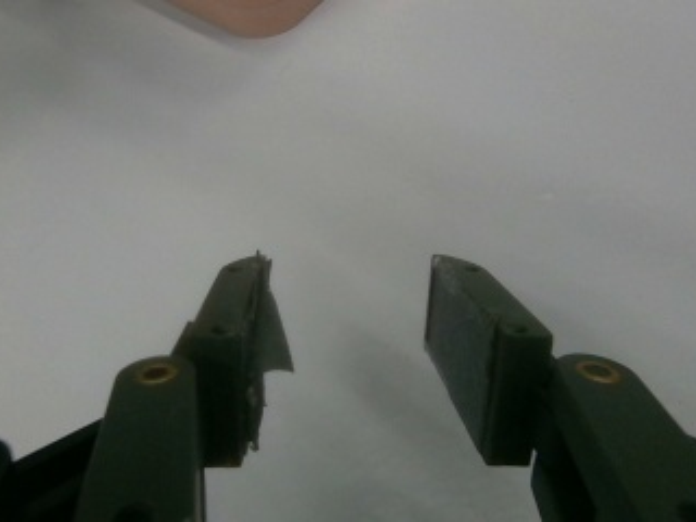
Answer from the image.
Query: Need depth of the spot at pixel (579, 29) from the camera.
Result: about 20 centimeters
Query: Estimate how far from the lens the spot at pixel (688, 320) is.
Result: about 15 centimeters
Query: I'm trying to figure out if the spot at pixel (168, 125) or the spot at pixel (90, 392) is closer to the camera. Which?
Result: the spot at pixel (90, 392)
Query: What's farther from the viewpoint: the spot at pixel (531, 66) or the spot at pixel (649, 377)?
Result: the spot at pixel (531, 66)
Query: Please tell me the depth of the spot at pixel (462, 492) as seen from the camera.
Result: about 13 centimeters
